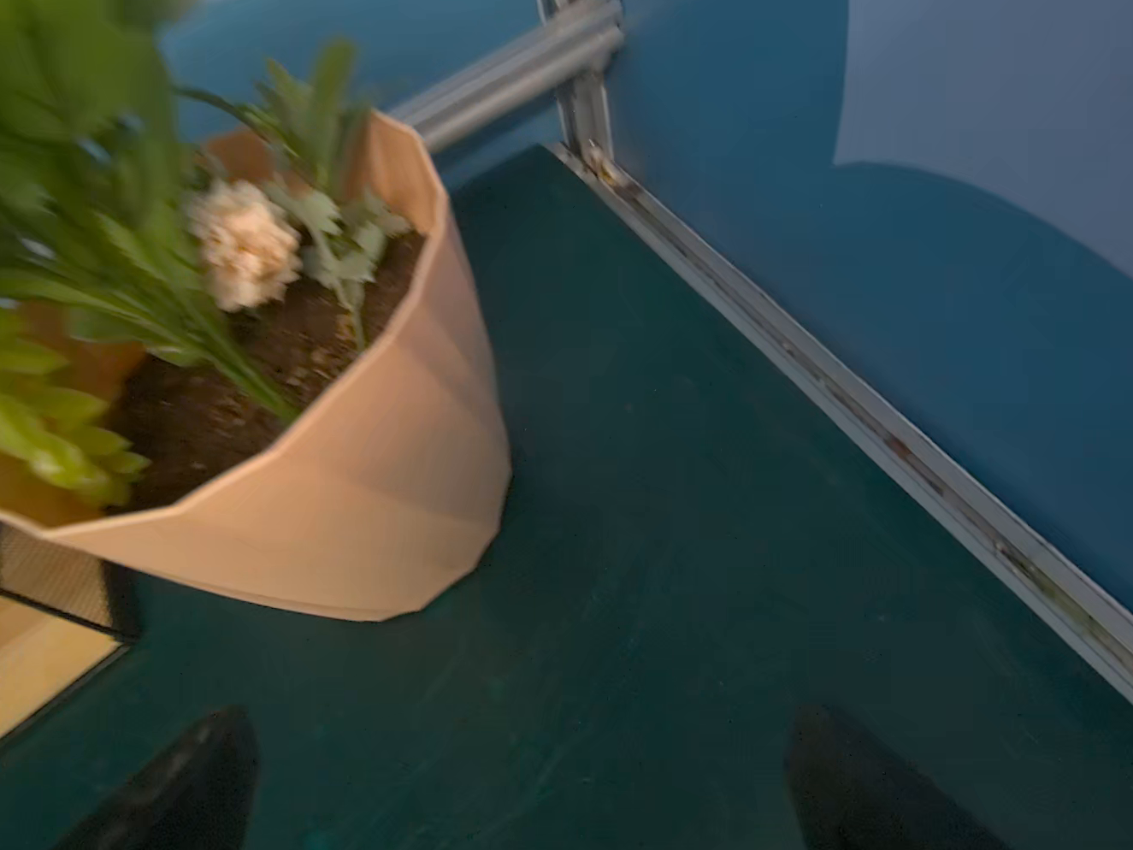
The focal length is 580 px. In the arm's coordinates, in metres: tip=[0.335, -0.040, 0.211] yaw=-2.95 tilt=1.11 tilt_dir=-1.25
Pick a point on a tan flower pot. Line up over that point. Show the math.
Tan flower pot: pixel (357, 516)
Going straight down, the gripper lands at: (624, 839)
Offset right in the picture ≈ -0.077 m
Offset up in the picture ≈ 0.088 m
Picture right, in the arm's axes = (cos(yaw), sin(yaw)) = (cos(-2.95), sin(-2.95)) = (-0.982, -0.190)
Picture up, in the arm's axes = (-sin(yaw), cos(yaw)) = (0.190, -0.982)
Move = offset right × picture right + offset up × picture up = -0.077 × (-0.982, -0.190) + 0.088 × (0.190, -0.982) = (0.092, -0.072) m
New position = tip + move = (0.335, -0.040) + (0.092, -0.072) = (0.427, -0.112) m
Length of the move = √(0.092² + (-0.072)²) = 0.117 m
Lined up already (within 0.02 m)? 0.117 ≥ 0.02, so no
